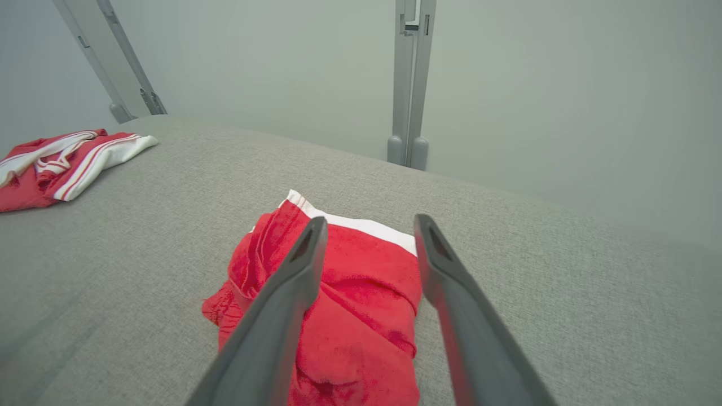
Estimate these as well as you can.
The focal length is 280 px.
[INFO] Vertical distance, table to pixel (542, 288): 0 cm
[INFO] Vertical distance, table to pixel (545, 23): 14 cm
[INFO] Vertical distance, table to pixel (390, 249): 5 cm
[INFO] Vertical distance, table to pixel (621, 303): 0 cm
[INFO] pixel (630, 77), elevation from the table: 7 cm
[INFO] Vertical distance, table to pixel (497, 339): 17 cm
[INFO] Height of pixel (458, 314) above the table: 17 cm
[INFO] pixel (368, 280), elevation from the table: 4 cm
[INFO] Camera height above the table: 24 cm
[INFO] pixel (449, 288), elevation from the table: 17 cm
